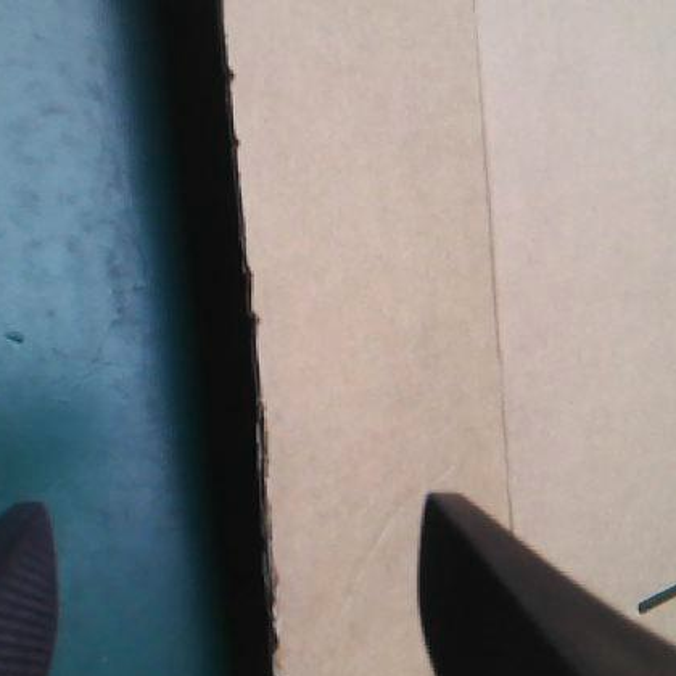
[request] does the gripper need to shift left to line up with the board seen at (398, 322)
[reply] No.
[request] Along the approach direction, how far is the board seen at (398, 322) past the fingertips in centimeters?
[reply] ~9.5 cm.
